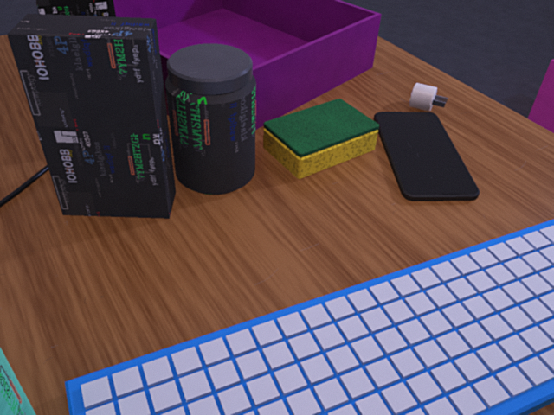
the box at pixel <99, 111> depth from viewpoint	395 mm
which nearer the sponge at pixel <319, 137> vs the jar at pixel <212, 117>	The jar
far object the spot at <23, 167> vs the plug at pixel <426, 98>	The plug at pixel <426, 98>
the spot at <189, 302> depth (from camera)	396 mm
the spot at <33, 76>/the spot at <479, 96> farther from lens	The spot at <479, 96>
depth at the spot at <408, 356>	347 mm
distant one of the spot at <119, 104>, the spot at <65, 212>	The spot at <65, 212>
